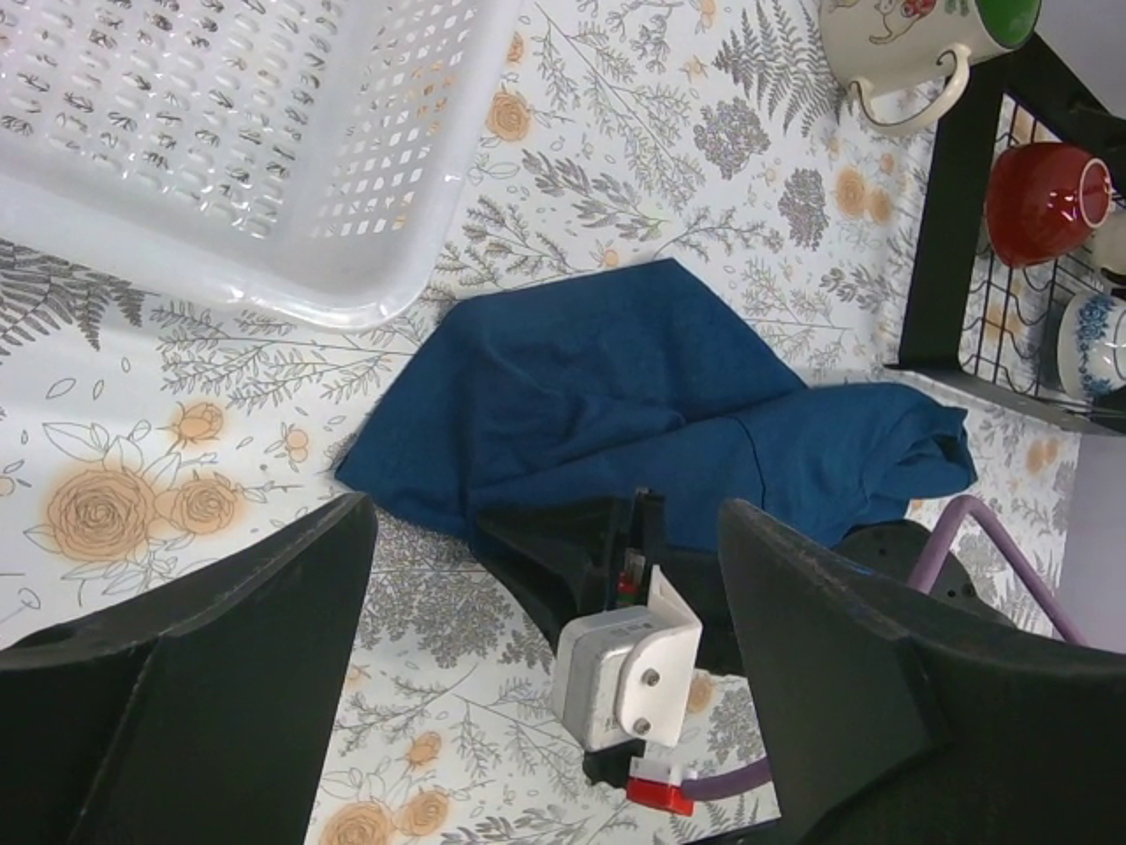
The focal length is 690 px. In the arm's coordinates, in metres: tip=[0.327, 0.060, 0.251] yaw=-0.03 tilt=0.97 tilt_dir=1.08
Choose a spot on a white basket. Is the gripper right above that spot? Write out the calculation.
White basket: at (264, 154)
Going straight down, the gripper lands at: (294, 447)
Error right in the image ≈ -0.015 m
Error up in the image ≈ 0.139 m
Image right, in the arm's axes = (cos(yaw), sin(yaw)) = (cos(-0.03), sin(-0.03)) = (1.000, -0.030)
Image up, in the arm's axes = (-sin(yaw), cos(yaw)) = (0.030, 1.000)
Move = error right · image right + error up · image up = -0.015 · (1.000, -0.030) + 0.139 · (0.030, 1.000) = (-0.011, 0.139) m
Goal = tip + move = (0.327, 0.060) + (-0.011, 0.139) = (0.316, 0.199) m
Distance to move = √((-0.011)² + 0.139²) = 0.139 m
Lined up (within 0.02 m)? 0.139 ≥ 0.02, so no
